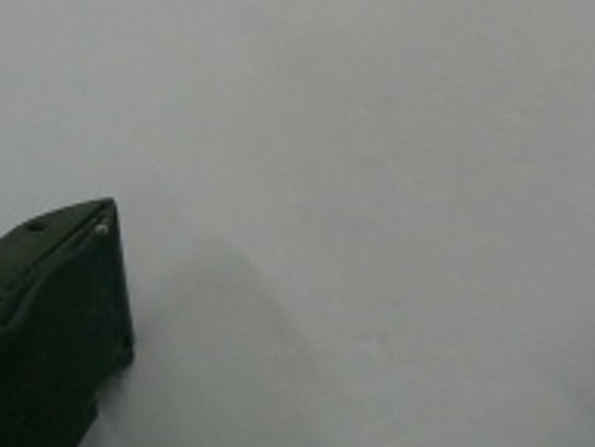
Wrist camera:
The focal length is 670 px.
Compared with the point at [457, 328], the point at [171, 115] is farther from the lens by 2.1 cm.
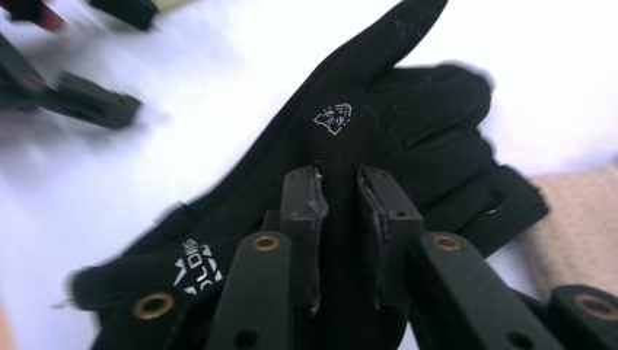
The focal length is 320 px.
Compared with the black glove at [379, 137], the point at [509, 124] is farther from the lens by 4.3 cm.
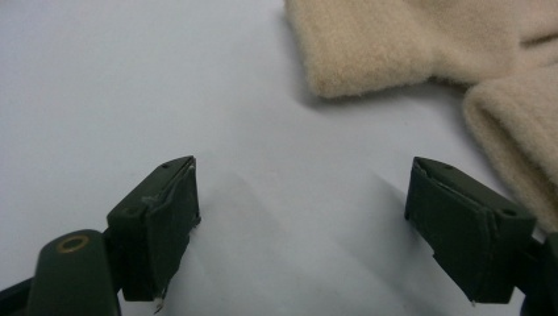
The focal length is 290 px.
Compared with the point at [371, 44], the point at [263, 26] is farther from the lens by 3.8 cm.
